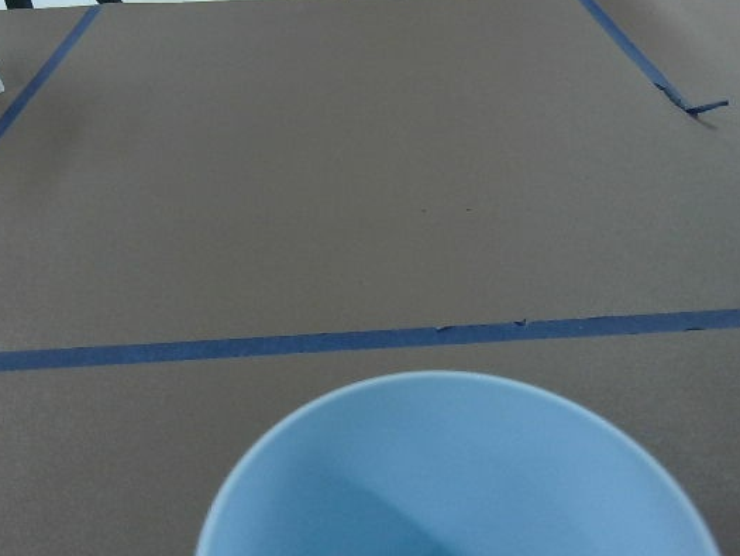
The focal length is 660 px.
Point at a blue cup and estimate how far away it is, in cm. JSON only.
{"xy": [417, 496], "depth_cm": 15.6}
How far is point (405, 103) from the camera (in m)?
0.398
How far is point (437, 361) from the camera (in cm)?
24.2
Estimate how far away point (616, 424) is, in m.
0.221
